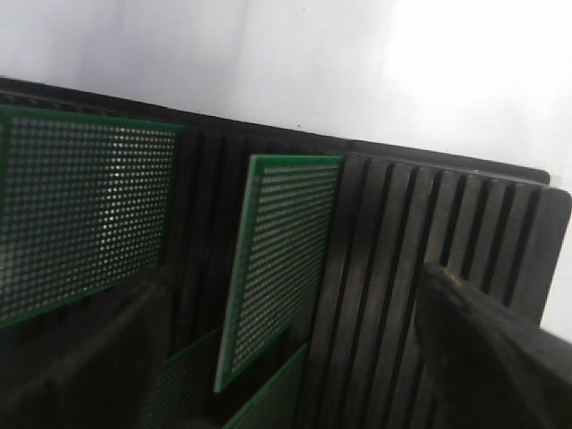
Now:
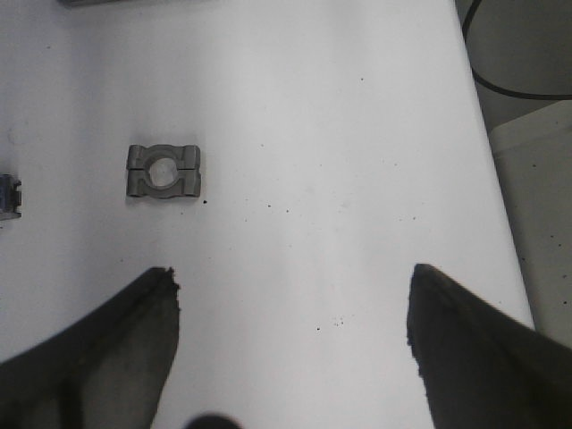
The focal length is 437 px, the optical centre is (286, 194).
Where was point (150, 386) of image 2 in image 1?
on the gripper
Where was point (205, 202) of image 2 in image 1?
out of view
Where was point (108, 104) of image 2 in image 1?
out of view
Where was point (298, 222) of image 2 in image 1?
out of view
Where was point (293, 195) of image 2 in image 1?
out of view
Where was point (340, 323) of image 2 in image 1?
out of view
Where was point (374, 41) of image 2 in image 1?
out of view
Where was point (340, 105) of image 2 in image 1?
out of view
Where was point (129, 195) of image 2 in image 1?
out of view
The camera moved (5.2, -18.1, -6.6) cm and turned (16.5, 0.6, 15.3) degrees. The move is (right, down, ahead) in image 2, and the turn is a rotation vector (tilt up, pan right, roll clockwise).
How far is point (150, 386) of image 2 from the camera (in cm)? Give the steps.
Same point in image 1: it moves with the camera, so can't triangulate
Depth by eye: about 9.6 cm
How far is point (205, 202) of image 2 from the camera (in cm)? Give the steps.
Same point in image 1: out of view, so can't triangulate
Depth by eye: about 32.7 cm
